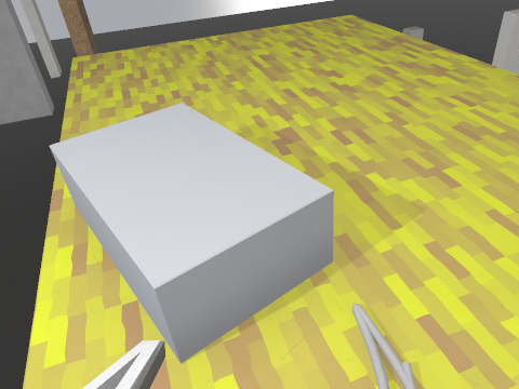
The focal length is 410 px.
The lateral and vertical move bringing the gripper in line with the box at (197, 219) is 67 millimetres to the left and 1 millimetre up.
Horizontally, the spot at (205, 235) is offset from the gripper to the left.
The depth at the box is 233 millimetres.
